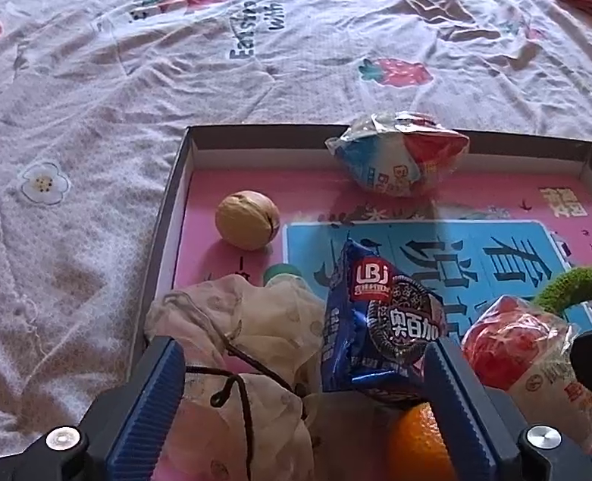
- From where this photo was taken, how far away is the pink patterned bedspread @ x=14, y=98 in m?
= 0.324
- Tell me how far into the scene the wrapped egg snack @ x=396, y=152 sits, measured from the camera. In m, please.
= 0.249
- For pixel x=174, y=72 and the shallow tray @ x=165, y=234, how much farther from the camera is the first in m?
= 0.147
- closer to camera: the blue cookie packet @ x=381, y=333 or pixel x=108, y=117?
= blue cookie packet @ x=381, y=333
- What is the depth value of the walnut @ x=246, y=219 in m?
= 0.233
- which of pixel x=214, y=432 and pixel x=492, y=98 does the camera see from farther away
= pixel x=492, y=98
- Relative to the camera, is pixel x=545, y=71 nearer than pixel x=391, y=312? Answer yes or no.
= No
